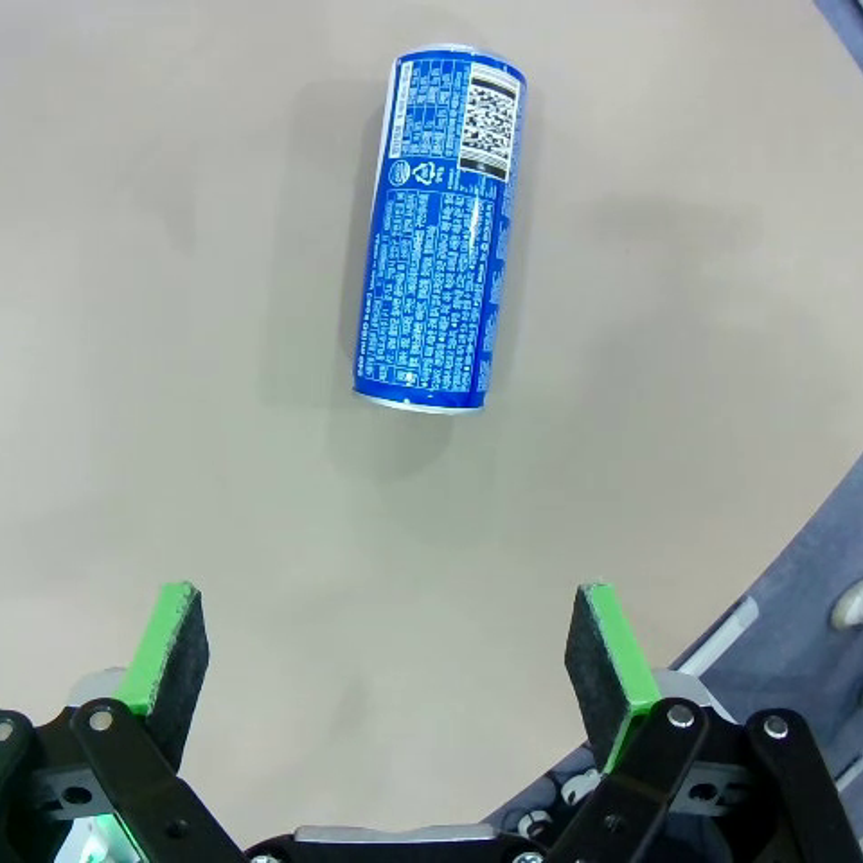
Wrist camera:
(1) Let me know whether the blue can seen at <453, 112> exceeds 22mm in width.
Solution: Yes
